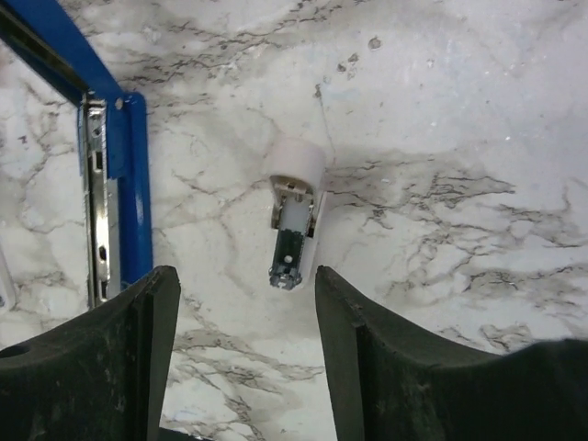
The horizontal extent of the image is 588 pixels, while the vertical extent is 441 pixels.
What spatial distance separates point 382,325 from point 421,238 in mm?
144

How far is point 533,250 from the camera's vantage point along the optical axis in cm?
21.7

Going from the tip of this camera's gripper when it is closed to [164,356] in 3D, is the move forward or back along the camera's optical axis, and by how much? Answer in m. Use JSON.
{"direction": "back", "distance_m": 0.023}

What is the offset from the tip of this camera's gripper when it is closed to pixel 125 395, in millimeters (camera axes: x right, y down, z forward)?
(-20, 20, -61)

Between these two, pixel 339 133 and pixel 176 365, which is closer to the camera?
pixel 339 133

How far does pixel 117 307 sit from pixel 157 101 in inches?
6.37

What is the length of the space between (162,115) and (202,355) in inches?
6.32

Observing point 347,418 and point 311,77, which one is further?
point 311,77

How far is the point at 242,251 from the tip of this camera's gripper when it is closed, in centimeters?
9.6

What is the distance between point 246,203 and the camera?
0.234m

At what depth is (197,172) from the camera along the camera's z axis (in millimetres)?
234

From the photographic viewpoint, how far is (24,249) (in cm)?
27.0

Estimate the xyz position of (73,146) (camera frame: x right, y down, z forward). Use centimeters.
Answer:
(-14.1, -4.7, 24.2)

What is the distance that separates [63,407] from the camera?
0.060 m

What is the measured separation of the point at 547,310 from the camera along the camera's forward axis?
0.224m

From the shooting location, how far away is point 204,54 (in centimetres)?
21.5

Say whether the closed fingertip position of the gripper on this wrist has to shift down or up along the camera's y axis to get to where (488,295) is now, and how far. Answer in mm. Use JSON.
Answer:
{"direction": "down", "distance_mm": 21}

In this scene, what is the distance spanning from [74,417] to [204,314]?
7.88 inches

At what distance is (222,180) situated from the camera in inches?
9.16

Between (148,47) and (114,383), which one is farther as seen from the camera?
(148,47)

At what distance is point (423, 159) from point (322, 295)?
0.378 ft

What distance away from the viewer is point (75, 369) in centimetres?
6.4

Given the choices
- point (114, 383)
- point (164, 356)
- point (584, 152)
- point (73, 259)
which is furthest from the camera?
point (73, 259)

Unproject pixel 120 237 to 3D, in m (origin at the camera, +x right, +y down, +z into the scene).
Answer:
(-0.104, 0.010, 0.231)

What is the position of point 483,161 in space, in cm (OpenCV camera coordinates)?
(9.5, -3.0, 20.9)

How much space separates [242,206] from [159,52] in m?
0.098

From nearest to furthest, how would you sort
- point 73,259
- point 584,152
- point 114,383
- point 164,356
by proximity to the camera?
point 114,383
point 164,356
point 584,152
point 73,259
